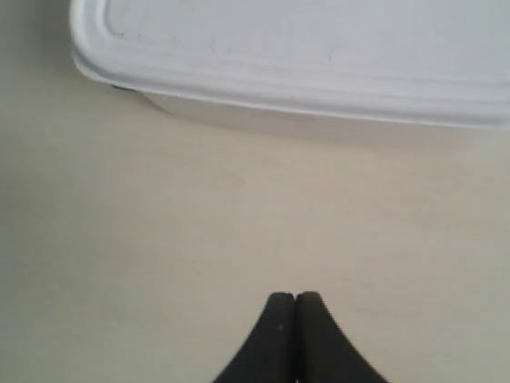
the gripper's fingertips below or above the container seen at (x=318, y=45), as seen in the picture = below
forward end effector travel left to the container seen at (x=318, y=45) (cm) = 5.9
